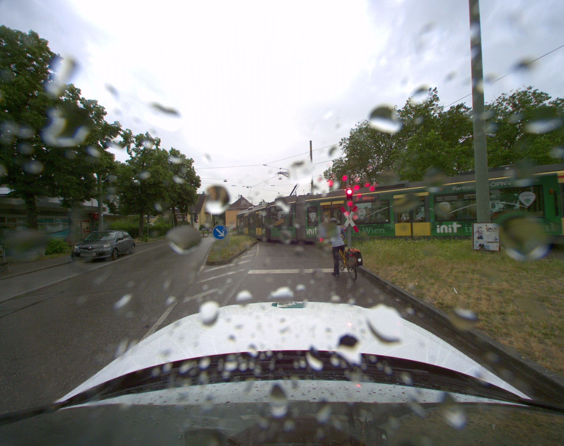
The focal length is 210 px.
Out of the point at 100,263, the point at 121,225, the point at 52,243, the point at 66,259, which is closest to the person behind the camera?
the point at 100,263

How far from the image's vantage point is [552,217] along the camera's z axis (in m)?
8.00

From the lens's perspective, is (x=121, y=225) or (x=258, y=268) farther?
(x=121, y=225)

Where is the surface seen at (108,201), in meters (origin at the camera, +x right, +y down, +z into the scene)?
(-18.03, -2.06, 21.37)

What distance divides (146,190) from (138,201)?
148 cm

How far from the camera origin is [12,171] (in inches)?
471

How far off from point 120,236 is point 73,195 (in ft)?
21.8

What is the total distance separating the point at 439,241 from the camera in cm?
879

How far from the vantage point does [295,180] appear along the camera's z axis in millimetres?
16701

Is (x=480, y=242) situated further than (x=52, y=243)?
No

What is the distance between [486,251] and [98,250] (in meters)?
15.7

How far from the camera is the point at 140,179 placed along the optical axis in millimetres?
20743

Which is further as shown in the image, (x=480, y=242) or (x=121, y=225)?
(x=121, y=225)

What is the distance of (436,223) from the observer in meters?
10.00

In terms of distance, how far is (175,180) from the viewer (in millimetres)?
23099

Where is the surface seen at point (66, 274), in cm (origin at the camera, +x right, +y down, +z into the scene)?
(-830, 196, 799)

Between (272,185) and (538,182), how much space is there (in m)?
19.8

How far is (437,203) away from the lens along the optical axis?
999 centimetres

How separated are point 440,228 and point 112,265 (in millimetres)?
15447

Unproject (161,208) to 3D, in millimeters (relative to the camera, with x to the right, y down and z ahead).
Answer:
(-18220, -1904, 31005)

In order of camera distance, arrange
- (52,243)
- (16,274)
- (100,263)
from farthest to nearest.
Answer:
(52,243), (100,263), (16,274)

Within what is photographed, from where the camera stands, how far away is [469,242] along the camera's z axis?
7401 mm

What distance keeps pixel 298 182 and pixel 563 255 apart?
13.0m
